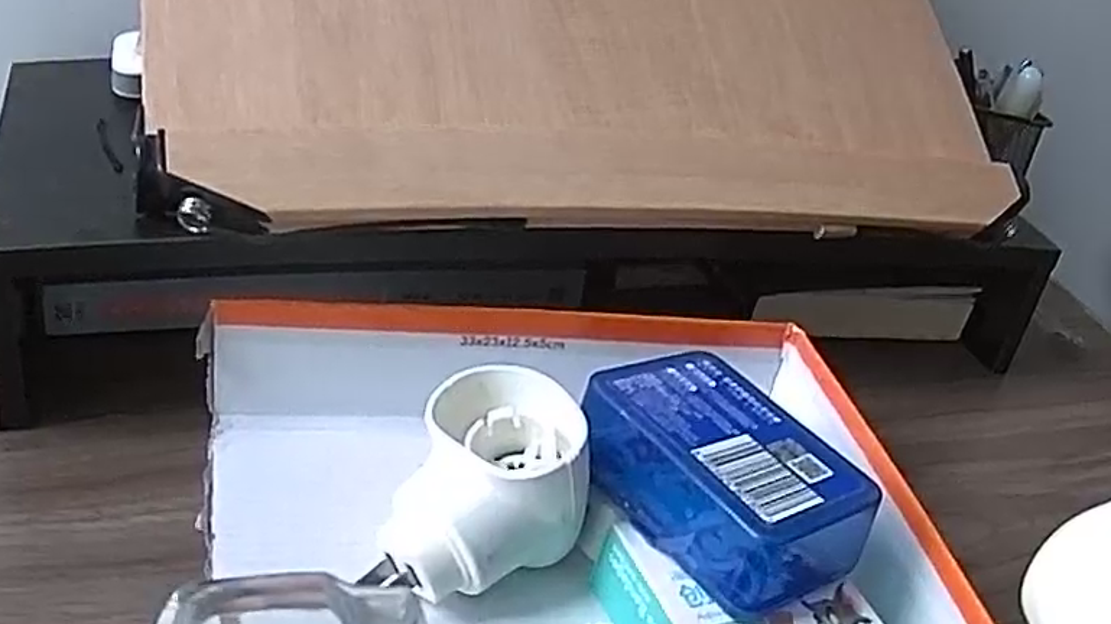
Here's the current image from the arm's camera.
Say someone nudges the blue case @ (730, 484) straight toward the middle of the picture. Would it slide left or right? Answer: left
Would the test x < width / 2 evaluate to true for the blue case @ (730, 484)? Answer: no
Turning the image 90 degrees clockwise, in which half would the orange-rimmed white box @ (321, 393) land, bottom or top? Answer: top
